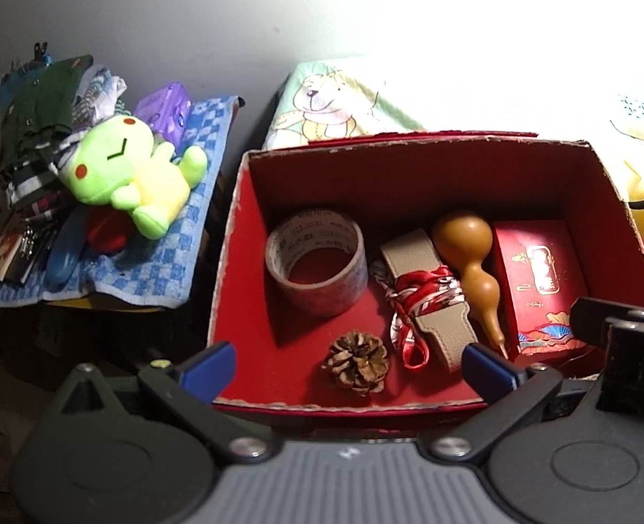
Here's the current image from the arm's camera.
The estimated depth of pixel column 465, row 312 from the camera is 255 mm.
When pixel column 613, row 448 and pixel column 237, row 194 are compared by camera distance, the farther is pixel column 237, row 194.
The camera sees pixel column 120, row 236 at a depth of 412 mm.
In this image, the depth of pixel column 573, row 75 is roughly 463 mm.
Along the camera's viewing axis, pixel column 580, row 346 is 215 mm out.
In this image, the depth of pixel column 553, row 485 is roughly 40 mm.
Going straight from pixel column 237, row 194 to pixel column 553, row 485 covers 237 mm.
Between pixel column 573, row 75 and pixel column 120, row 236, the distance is 808 mm.
